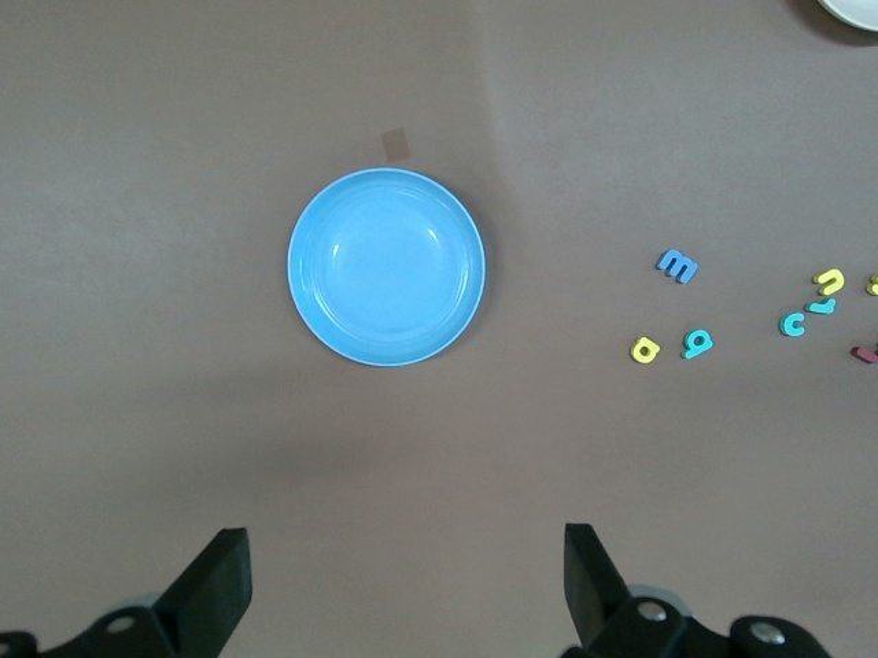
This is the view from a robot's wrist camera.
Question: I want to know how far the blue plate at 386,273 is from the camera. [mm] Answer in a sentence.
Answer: The z-distance from the camera to the blue plate at 386,273 is 552mm.

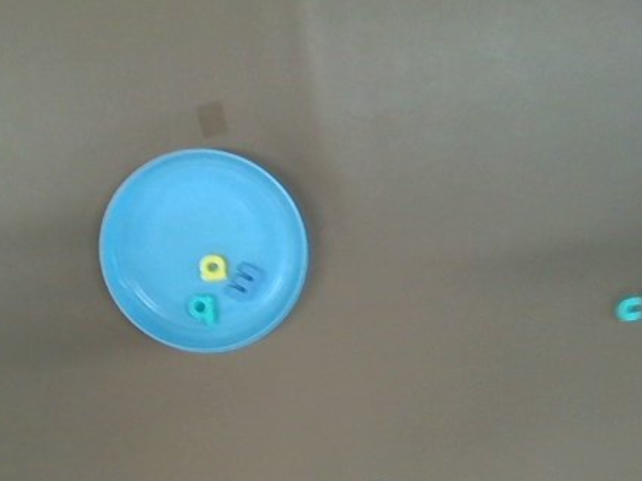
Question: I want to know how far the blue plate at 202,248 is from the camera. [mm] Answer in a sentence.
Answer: The z-distance from the camera to the blue plate at 202,248 is 556mm.

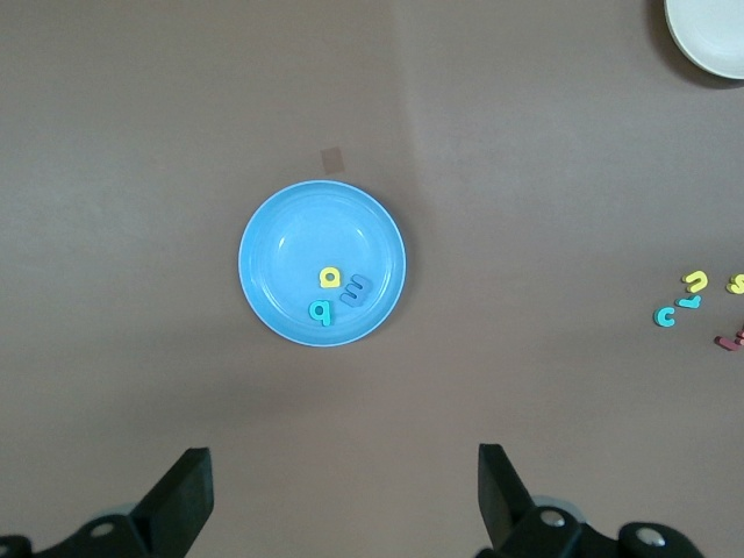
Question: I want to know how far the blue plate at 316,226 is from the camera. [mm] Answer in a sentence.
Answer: The z-distance from the camera to the blue plate at 316,226 is 546mm.

